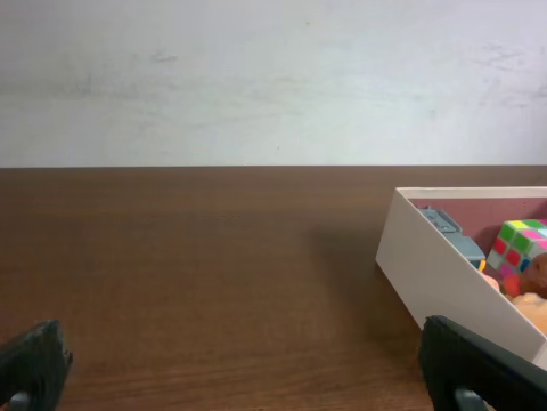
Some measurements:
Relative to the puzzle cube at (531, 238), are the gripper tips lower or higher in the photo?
Lower.
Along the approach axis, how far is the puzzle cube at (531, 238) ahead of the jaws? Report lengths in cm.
24.9cm.
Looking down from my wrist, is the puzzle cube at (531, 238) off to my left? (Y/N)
N.
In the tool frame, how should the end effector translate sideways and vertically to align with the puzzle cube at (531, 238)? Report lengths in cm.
Right by 28.7cm, down by 11.9cm.
